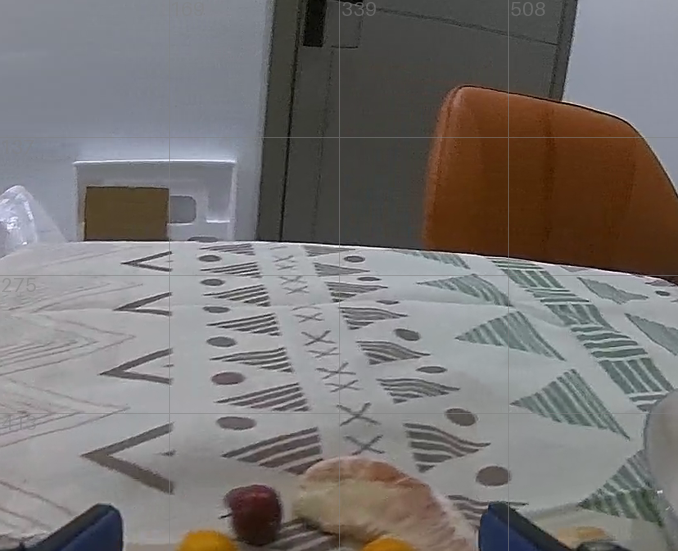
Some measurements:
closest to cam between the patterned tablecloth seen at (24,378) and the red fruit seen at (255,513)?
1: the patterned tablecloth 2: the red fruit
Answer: 2
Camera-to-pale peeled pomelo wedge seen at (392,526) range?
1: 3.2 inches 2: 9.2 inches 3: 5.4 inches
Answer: 2
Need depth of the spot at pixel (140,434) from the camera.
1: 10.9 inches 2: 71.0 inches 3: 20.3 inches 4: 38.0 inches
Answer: 1
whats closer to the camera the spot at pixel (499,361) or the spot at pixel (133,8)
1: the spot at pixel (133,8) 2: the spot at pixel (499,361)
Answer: 2
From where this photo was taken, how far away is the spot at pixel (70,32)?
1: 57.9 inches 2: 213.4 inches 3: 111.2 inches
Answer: 1
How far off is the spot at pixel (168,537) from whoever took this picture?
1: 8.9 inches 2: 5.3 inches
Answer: 1
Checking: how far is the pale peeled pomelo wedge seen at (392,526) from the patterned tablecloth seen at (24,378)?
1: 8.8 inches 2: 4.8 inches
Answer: 1
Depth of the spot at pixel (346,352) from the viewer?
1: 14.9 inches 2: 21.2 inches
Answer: 1
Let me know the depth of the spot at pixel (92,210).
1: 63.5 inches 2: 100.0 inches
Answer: 1
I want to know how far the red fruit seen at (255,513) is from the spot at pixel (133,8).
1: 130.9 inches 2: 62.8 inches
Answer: 2
